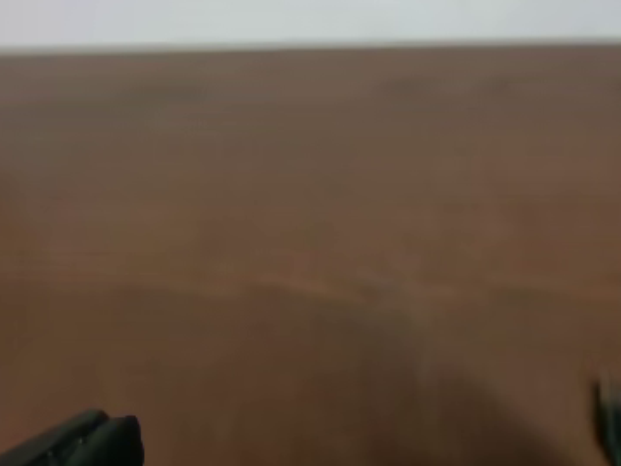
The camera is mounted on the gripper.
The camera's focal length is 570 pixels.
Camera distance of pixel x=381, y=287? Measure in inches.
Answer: 12 inches
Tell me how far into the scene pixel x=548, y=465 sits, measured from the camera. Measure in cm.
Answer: 22 centimeters
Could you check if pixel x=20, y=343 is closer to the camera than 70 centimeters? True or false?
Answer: True
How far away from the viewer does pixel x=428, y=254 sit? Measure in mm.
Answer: 325 millimeters
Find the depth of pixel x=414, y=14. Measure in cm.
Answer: 55 centimeters
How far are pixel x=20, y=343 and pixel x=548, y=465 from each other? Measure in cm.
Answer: 27 centimeters
